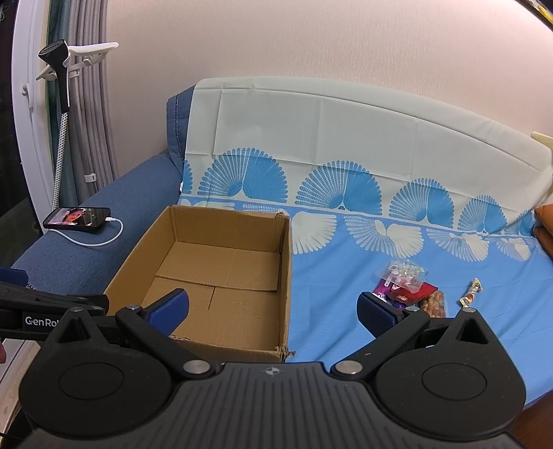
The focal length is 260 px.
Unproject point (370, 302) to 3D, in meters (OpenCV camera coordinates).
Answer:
(0.047, 0.034, 0.116)

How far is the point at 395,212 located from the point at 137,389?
840 mm

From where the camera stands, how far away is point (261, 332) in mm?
426

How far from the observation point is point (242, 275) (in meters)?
0.546

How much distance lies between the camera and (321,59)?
762mm

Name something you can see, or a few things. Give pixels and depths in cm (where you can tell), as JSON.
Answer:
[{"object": "garment steamer", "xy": [57, 69]}, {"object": "empty cardboard box", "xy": [214, 266], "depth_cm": 56.5}, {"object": "single wrapped candy", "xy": [470, 293], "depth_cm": 49.6}, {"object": "orange cushion", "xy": [544, 223]}, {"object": "blue patterned cloth", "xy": [346, 283], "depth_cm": 57.2}]

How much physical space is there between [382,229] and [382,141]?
0.901 feet

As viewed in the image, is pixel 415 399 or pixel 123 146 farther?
pixel 123 146

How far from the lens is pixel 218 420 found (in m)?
0.039

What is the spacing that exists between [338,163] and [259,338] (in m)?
0.555

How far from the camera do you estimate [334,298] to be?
0.532m

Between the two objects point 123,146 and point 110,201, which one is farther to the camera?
point 123,146

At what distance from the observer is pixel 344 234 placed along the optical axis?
71.5 cm

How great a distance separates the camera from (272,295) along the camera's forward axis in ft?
1.653

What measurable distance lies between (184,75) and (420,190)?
3.145 ft

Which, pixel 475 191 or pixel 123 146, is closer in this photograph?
pixel 475 191

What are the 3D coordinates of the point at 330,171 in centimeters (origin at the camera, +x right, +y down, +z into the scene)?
(17.3, -18.1, 75.2)

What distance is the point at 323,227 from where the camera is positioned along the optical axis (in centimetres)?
73.0
